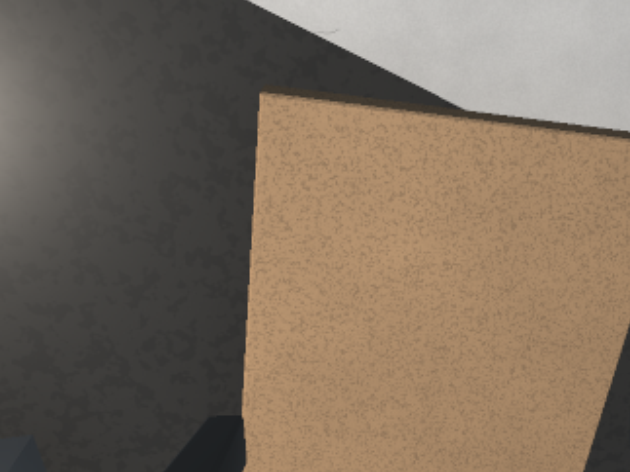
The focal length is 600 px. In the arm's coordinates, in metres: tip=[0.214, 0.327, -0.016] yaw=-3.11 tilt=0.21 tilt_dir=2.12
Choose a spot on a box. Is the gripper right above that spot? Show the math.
Box: pixel (437, 303)
Going straight down, the gripper lands at: (393, 292)
Offset right in the picture ≈ 0.014 m
Offset up in the picture ≈ -0.004 m
Picture right, in the arm's axes = (cos(yaw), sin(yaw)) = (cos(-3.11), sin(-3.11)) = (-1.000, -0.032)
Picture up, in the arm's axes = (-sin(yaw), cos(yaw)) = (0.032, -1.000)
Move = offset right × picture right + offset up × picture up = 0.014 × (-1.000, -0.032) + (-0.004) × (0.032, -1.000) = (-0.014, 0.004) m
Goal = tip + move = (0.214, 0.327) + (-0.014, 0.004) = (0.200, 0.331) m
Length of the move = √((-0.014)² + 0.004²) = 0.015 m
Lined up (within 0.02 m)? 0.015 < 0.02, so yes
